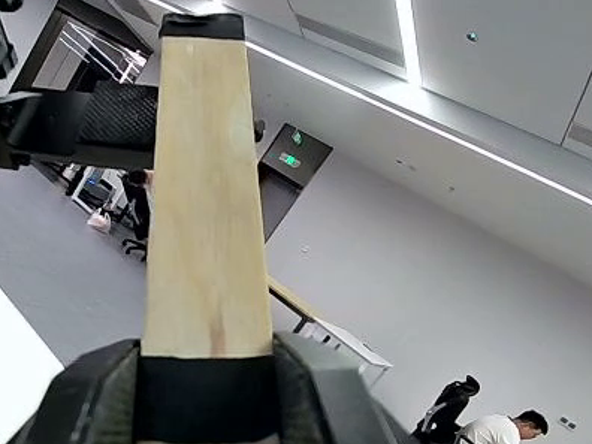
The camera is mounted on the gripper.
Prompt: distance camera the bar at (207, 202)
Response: Close to 126 millimeters.

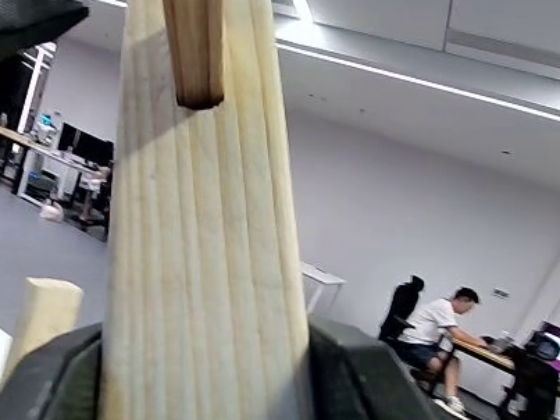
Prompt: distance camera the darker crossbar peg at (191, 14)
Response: Close to 83 millimeters.

